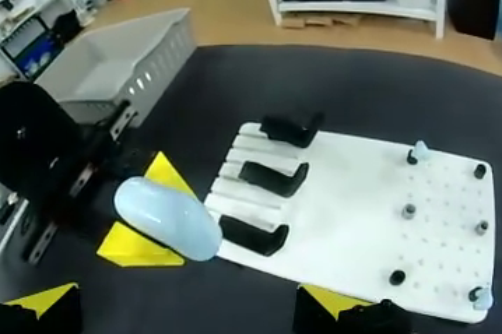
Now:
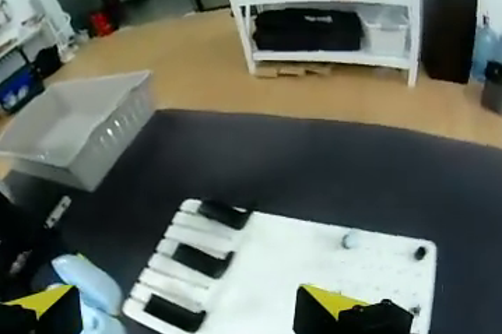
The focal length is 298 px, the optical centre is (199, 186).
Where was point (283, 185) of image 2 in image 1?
[342, 106]
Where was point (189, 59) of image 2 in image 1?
[213, 13]
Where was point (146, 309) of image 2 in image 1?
[216, 232]
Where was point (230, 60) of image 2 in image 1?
[255, 12]
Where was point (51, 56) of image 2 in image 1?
[69, 21]
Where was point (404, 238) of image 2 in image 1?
[463, 157]
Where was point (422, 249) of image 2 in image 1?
[482, 167]
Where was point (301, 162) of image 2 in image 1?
[356, 86]
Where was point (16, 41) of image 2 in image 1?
[32, 9]
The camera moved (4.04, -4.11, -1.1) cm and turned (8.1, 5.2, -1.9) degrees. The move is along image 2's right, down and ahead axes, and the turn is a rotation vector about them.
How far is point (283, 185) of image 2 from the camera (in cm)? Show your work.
In image 1: (342, 106)
Lens distortion: too large to triangulate
Depth ≈ 34.6 cm
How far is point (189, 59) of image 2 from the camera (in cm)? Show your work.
In image 1: (213, 13)
Lens distortion: too large to triangulate
Depth ≈ 241.4 cm
